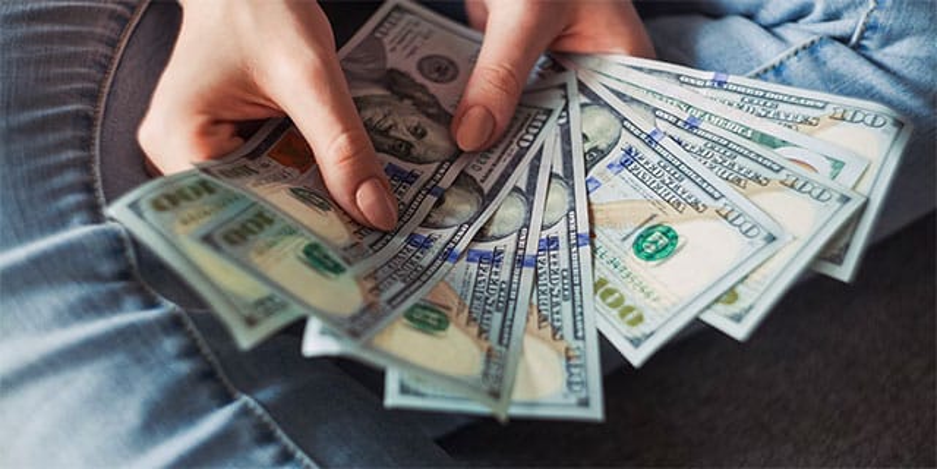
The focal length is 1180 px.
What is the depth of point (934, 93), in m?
0.41
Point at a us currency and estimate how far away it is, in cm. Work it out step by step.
Location: (549, 308)
Opposite edges: (517, 414), (573, 76)
Size in the image = √((573 - 517)² + (414 - 76)²) = 343 px
Physical size ≈ 10.9 cm
Depth = focal length · physical size / size in the image = 1180 · 10.9 / 343 = 37.5 cm
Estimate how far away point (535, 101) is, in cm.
45.1
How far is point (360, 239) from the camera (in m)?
0.39
